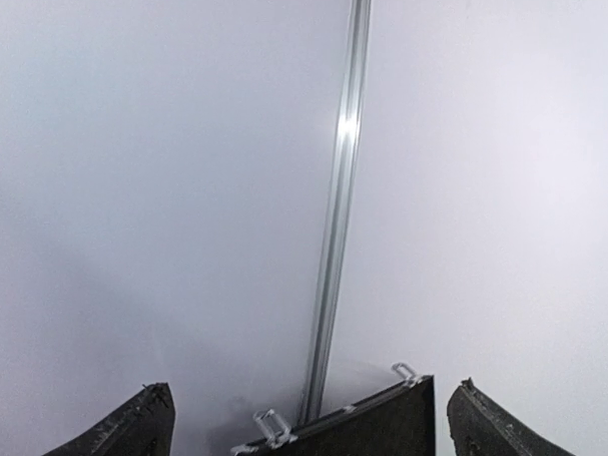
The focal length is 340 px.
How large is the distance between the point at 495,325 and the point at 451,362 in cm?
8.8

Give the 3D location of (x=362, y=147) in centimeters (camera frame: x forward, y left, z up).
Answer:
(53.4, -9.4, 13.1)

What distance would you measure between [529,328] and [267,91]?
46.8 centimetres

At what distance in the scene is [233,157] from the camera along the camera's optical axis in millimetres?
379

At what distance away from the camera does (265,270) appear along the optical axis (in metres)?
0.438

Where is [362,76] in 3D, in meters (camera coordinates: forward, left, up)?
(0.526, -0.097, 0.256)

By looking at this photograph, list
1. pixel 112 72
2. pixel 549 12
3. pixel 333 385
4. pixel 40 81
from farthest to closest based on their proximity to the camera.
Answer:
pixel 333 385, pixel 549 12, pixel 112 72, pixel 40 81

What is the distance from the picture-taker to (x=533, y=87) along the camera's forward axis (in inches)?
14.68

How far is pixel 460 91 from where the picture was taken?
445 mm

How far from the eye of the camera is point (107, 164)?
0.272m

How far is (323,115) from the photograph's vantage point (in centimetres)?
48.5

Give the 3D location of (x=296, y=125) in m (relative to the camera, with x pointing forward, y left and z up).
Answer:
(0.447, 0.010, 0.139)

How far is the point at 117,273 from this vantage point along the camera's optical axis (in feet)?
0.953

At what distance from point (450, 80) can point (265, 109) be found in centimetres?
28.7

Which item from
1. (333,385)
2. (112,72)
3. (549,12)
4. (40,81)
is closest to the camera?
(40,81)

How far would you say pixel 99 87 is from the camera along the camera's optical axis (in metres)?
0.252

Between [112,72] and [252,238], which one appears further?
[252,238]

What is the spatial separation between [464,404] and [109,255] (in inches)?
12.12

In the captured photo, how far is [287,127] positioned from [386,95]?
19.2 cm

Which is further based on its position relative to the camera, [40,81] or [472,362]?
[472,362]

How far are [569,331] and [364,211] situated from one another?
36.1 cm

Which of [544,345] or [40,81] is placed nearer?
[40,81]

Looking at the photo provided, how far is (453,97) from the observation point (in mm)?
452
